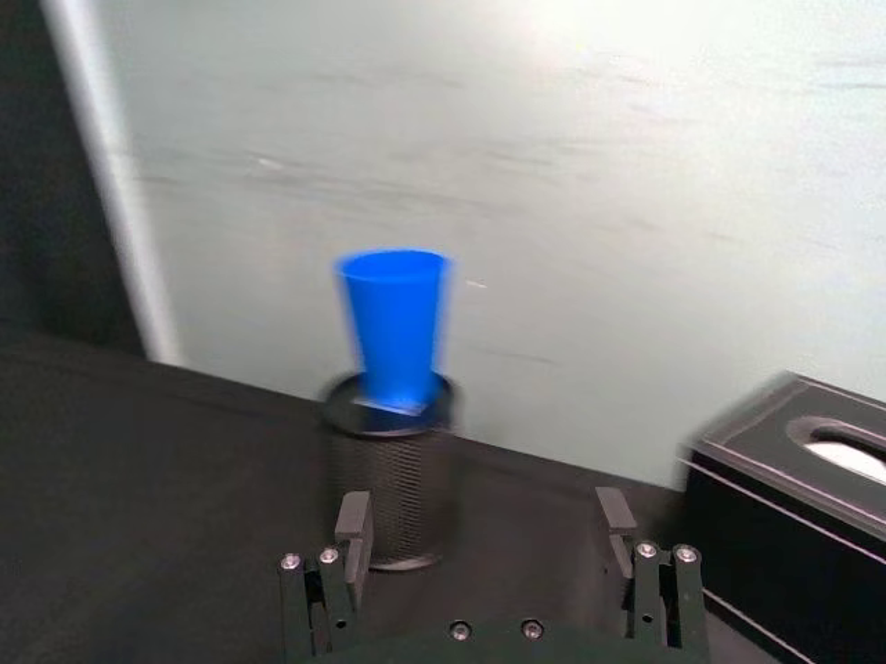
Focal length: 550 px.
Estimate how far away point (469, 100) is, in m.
0.607
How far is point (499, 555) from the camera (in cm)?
33.6
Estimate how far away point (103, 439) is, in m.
0.463
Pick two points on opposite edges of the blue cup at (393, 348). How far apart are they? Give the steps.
Actual size ≈ 9.8 cm
Edges: (393, 249), (393, 411)
Size in pixels = 411 - 249 = 162 px
